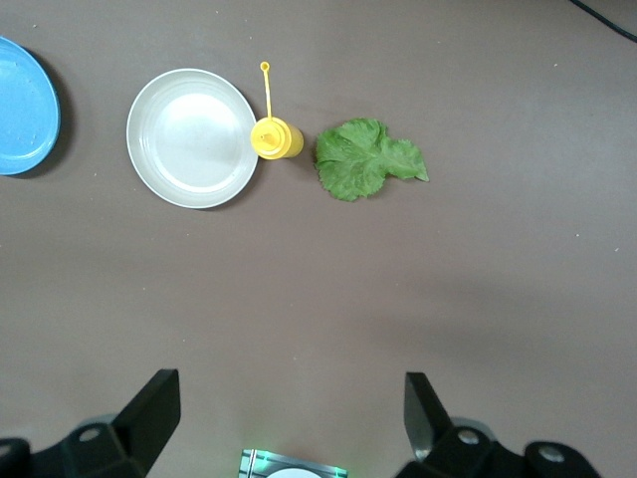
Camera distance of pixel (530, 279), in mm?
It's about 601 mm away.
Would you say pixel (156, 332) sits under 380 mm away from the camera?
no
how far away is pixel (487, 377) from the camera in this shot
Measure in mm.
Roughly 640 mm.
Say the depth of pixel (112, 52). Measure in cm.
It's roughly 56.4 cm from the lens.
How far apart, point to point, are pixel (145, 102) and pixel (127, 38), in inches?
About 3.9 in apart.
